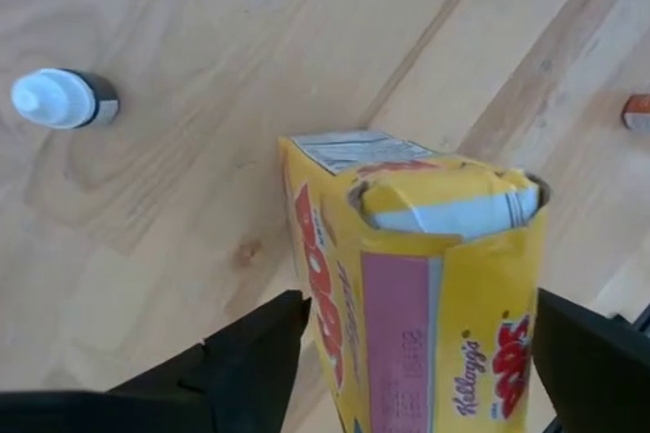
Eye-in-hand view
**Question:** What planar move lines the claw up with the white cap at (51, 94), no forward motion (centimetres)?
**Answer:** 10.5cm to the left and 5.2cm up

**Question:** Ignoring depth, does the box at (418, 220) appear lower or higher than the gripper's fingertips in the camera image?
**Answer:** higher

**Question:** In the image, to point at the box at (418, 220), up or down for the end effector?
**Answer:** up

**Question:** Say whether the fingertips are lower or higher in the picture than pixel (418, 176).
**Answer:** lower

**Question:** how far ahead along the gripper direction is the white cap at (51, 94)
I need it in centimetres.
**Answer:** 3.1cm

